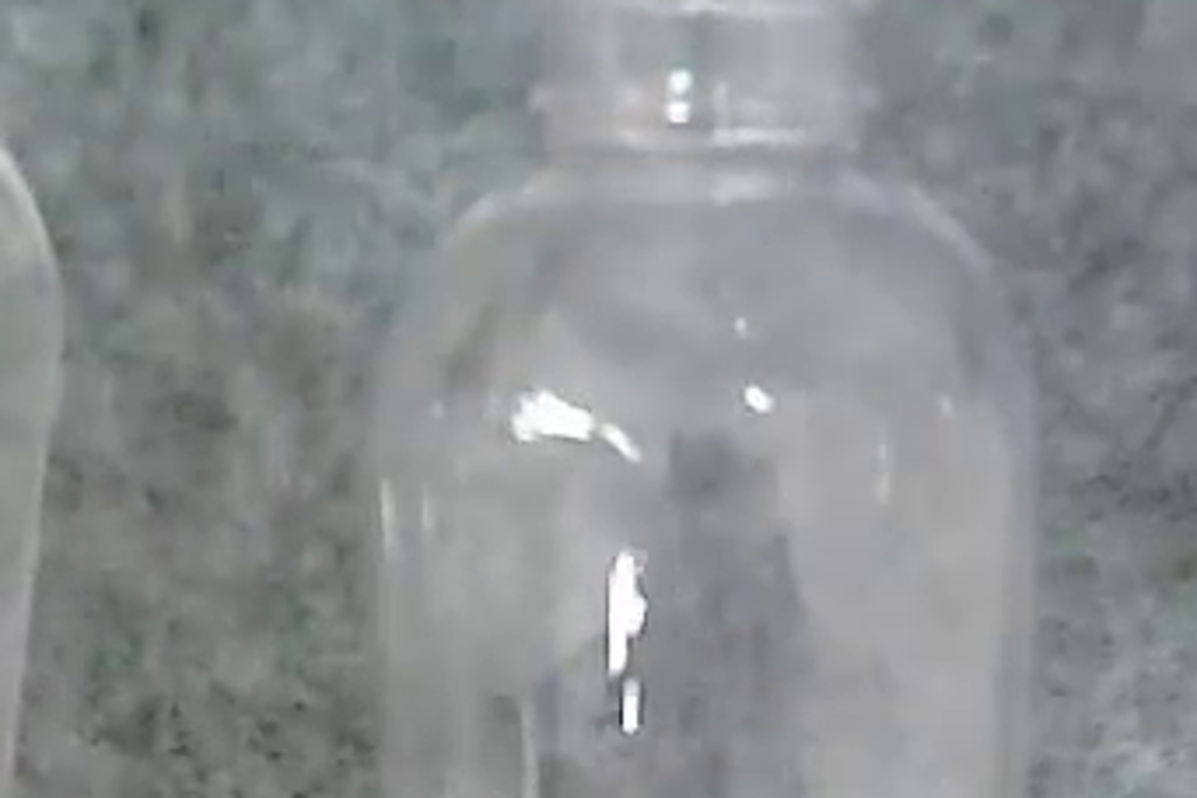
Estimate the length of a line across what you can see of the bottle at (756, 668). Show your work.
Actual size ≈ 6.0 cm
Endpoints: (383, 668), (1023, 668)
Apparent size = 1023 - 383 = 640 px
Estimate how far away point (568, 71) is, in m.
0.127
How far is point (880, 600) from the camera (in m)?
0.134
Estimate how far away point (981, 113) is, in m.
0.137
